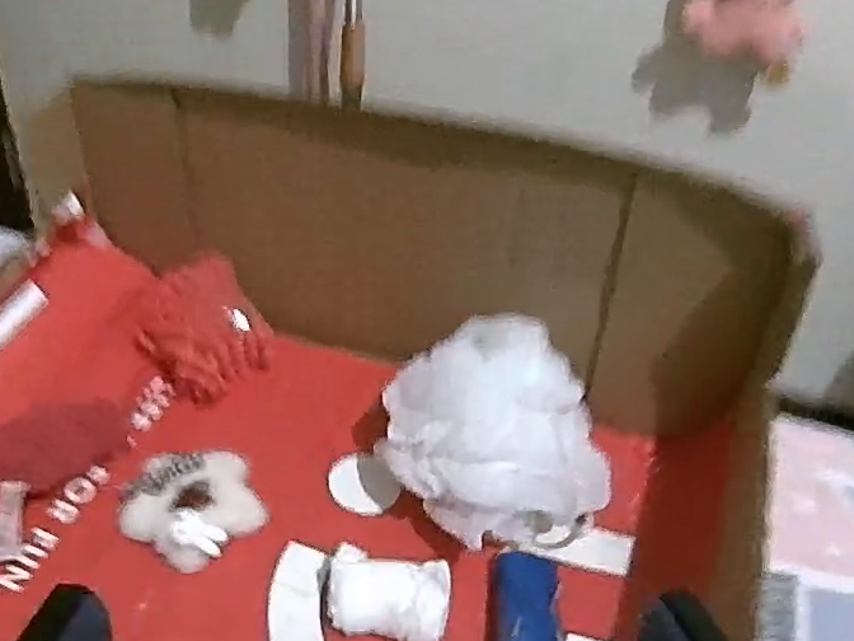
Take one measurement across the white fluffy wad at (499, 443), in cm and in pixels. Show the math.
Physical size ≈ 8.2 cm
Opposite edges: (418, 500), (582, 386)
Apparent size = √((582 - 418)² + (500 - 386)²) = 200 px
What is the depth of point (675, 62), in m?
1.022
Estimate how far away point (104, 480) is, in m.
0.343
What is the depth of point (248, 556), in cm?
31.2
